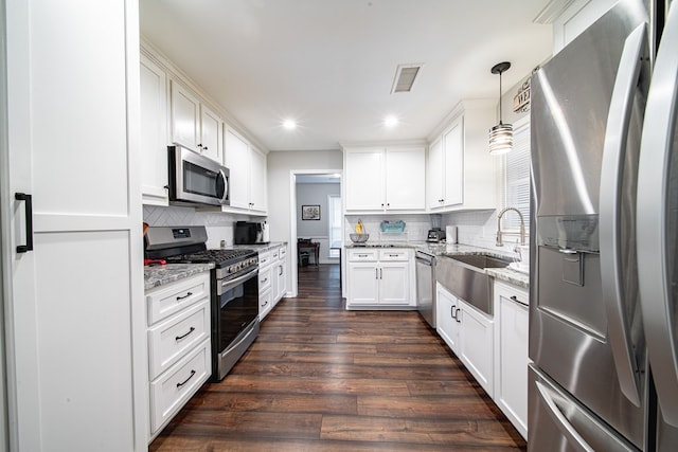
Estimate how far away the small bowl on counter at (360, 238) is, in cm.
392.8
